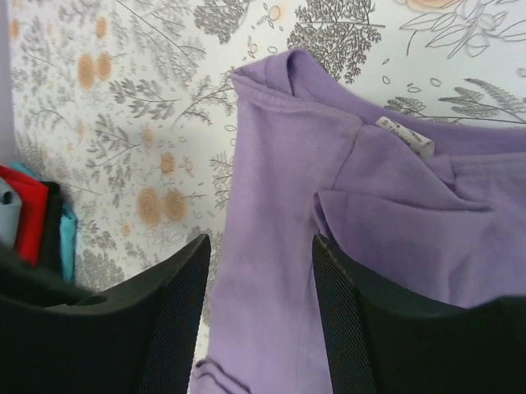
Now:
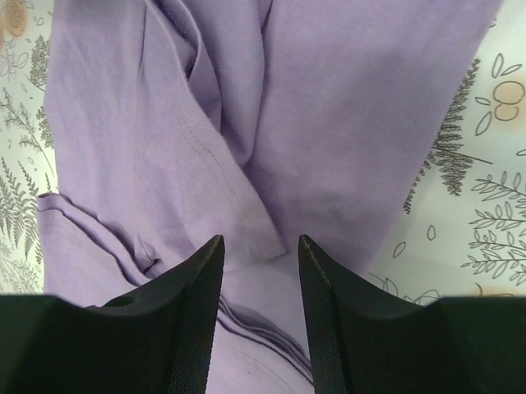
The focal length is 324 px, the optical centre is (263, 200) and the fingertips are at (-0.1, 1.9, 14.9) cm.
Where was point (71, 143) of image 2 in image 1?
[231, 328]
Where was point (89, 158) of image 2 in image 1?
[247, 342]
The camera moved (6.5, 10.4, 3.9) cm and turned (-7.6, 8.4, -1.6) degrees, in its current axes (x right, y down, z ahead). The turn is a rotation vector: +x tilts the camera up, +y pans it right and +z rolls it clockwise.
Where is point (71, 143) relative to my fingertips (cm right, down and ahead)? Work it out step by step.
In image 1: (231, 328)
Lens distortion: small
With the camera's turn undone = (231, 328) rotated by (7.6, -8.4, 1.6) degrees = (181, 281)
Disparity in y = 281 − 143 = 138 px
Pixels from centre = 281 − 200 = 81 px
Depth = (focal length × move down − pixels from centre × move ahead) ÷ disparity = (324 × 10.4 − 81 × 3.9) ÷ 138 = (3369.6 − 315.9) ÷ 138 = 3053.7 ÷ 138 = 22.1 cm
Right of the camera ≈ -13.3 cm
Down from the camera ≈ -4.0 cm
Offset = (right, down, depth) − fingertips = (-13.3, -4.0, 22.1) − (-0.1, 1.9, 14.9) = (-13.2, -5.9, 7.2) cm
Would the fingertips close on that exact spot? no
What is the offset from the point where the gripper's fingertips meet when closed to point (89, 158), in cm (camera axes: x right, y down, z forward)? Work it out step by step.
In image 1: (247, 342)
Lens distortion: small
With the camera's turn undone = (247, 342) rotated by (7.6, -8.4, 1.6) degrees = (197, 294)
Disparity in y = 294 − 158 = 136 px
Pixels from centre = 294 − 200 = 94 px
Depth = (focal length × move down − pixels from centre × move ahead) ÷ disparity = (324 × 10.4 − 94 × 3.9) ÷ 136 = (3369.6 − 366.6) ÷ 136 = 3003 ÷ 136 = 22.1 cm
Right of the camera = (x − centre x) × depth ÷ focal length = (89 − 263) × 22.1 ÷ 324 = -11.9 cm
Down from the camera = (y − centre y) × depth ÷ focal length = (158 − 200) × 22.1 ÷ 324 = -2.9 cm
Offset = (right, down, depth) − fingertips = (-11.9, -2.9, 22.1) − (-0.1, 1.9, 14.9) = (-11.8, -4.8, 7.2) cm
Would the fingertips close on that exact spot? no
